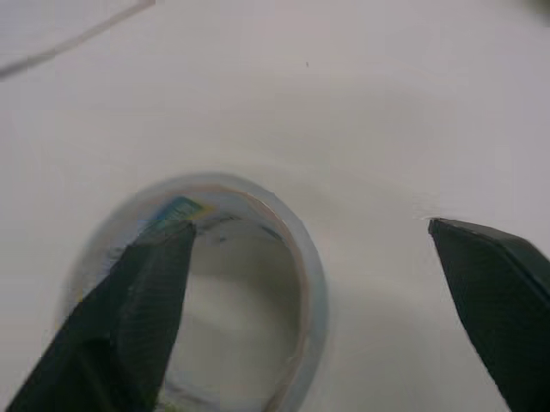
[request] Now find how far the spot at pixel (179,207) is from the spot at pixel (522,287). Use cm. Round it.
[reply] 10
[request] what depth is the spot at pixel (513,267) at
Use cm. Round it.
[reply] 7
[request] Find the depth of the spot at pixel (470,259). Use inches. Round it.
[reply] 3
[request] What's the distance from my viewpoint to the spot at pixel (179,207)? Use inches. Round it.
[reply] 5
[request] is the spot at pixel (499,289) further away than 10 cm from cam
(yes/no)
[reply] no
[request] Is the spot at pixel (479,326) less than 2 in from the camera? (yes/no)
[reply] no
